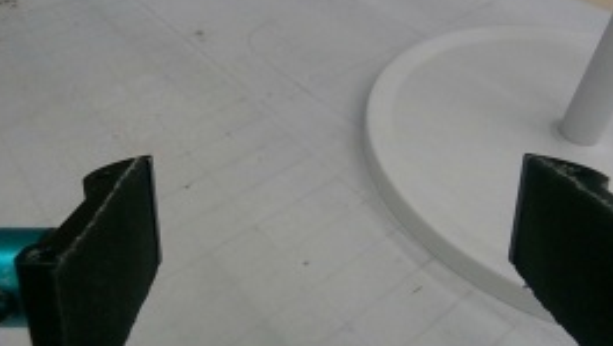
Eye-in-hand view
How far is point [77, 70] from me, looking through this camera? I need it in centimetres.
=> 30.1
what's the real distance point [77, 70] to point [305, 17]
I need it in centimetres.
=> 15.5
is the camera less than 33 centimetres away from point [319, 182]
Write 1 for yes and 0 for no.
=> 1
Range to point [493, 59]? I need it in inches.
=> 11.5
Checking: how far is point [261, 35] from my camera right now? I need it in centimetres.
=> 33.2
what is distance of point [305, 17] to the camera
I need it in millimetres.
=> 351
